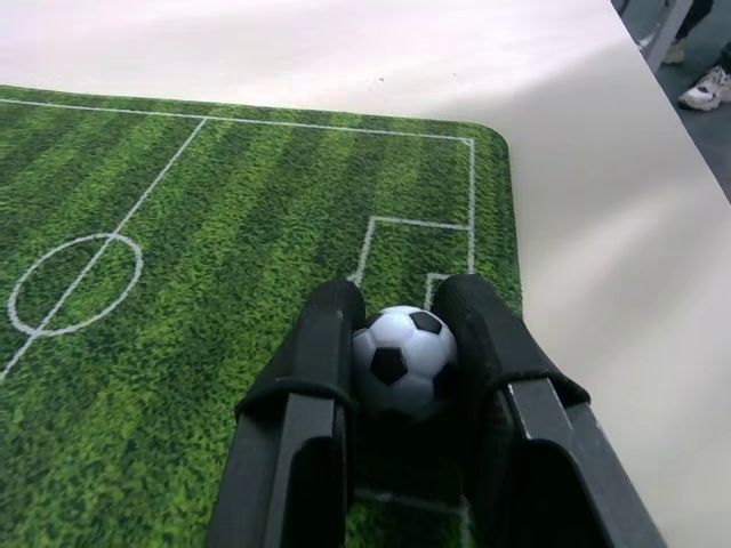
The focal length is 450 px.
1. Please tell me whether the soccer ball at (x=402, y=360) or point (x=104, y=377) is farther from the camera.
point (x=104, y=377)
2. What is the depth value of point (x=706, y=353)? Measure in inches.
approx. 4.2 inches
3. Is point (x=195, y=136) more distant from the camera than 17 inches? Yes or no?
no
